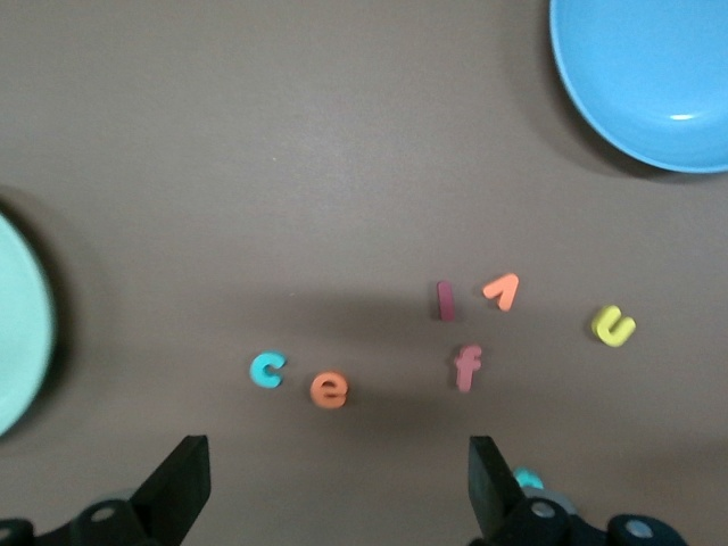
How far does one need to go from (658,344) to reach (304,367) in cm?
25.6

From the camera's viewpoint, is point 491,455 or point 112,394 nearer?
point 491,455

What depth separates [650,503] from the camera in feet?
1.077

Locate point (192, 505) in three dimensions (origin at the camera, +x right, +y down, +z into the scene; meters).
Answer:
(-0.054, 0.071, 0.136)

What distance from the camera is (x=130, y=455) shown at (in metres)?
0.320

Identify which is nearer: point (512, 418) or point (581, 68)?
point (581, 68)

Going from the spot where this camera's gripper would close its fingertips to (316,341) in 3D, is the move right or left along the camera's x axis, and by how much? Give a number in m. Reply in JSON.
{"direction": "left", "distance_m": 0.026}

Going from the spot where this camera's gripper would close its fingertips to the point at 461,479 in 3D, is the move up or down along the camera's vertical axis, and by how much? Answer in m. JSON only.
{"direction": "down", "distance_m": 0.087}

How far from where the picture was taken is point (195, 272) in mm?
306

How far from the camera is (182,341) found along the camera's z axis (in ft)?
1.022

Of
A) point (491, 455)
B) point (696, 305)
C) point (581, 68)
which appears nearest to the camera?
point (491, 455)

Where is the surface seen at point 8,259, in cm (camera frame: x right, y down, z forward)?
(-24.0, -1.2, 29.2)

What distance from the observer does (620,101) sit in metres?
0.291

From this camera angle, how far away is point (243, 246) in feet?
1.000

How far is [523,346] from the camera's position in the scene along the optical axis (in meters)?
0.314

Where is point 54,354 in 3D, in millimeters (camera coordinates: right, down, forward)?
(-223, 54, 311)

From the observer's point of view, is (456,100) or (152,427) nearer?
(456,100)

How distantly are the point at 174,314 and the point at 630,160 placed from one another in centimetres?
33.5

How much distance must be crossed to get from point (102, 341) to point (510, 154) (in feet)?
1.028

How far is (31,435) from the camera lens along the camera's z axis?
1.040 feet

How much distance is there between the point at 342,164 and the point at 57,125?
19.4 cm

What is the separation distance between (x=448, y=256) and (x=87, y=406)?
0.281 m

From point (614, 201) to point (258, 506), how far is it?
33.8 cm

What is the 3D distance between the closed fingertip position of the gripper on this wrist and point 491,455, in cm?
5.9

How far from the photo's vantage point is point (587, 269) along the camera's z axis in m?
0.309

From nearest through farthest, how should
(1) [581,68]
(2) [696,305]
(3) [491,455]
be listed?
(3) [491,455]
(1) [581,68]
(2) [696,305]

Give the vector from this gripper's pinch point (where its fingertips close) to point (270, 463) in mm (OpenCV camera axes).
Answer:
(-61, 74, 158)
